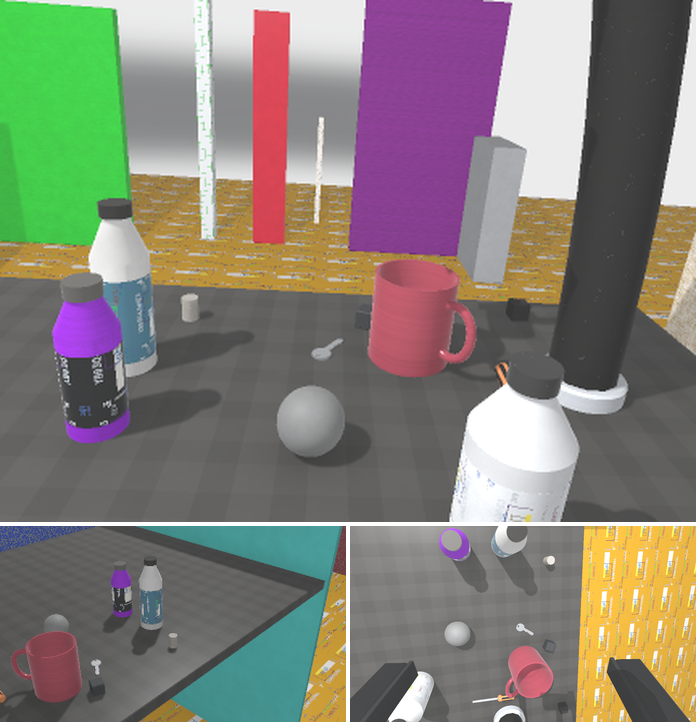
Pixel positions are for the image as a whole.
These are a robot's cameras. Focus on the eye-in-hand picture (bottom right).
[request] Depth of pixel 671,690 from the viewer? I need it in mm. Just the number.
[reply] 1920
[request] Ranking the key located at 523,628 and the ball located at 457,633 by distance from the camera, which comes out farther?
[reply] key
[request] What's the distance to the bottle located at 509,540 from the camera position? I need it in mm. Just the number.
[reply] 314
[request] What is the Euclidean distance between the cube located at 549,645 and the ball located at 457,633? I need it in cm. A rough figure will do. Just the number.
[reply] 23
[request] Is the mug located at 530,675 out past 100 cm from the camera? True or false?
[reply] false
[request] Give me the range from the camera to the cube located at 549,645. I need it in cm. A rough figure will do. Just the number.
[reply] 52
